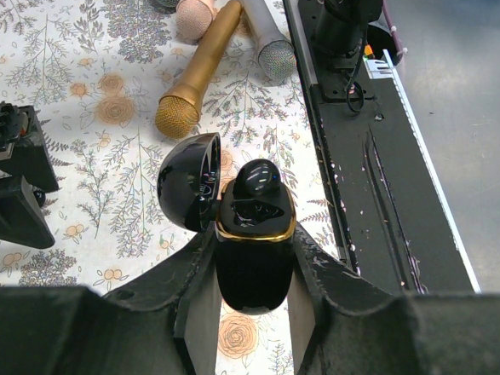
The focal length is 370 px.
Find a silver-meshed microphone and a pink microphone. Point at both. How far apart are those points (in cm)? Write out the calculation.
Silver-meshed microphone: at (274, 48), depth ≈ 45.2 cm
Pink microphone: at (193, 8), depth ≈ 46.9 cm
Offset in the image plane ≈ 11.9 cm
Depth offset = 46.9 - 45.2 = 1.7 cm
Straight-line distance = sqrt(offset in the image plane^2 + depth offset^2) = sqrt(11.9^2 + 1.7^2) = 12.0 cm
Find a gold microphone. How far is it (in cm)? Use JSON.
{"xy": [181, 100], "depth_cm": 39.6}
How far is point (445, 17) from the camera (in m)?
0.583
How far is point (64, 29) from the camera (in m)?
0.485
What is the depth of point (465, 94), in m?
0.510
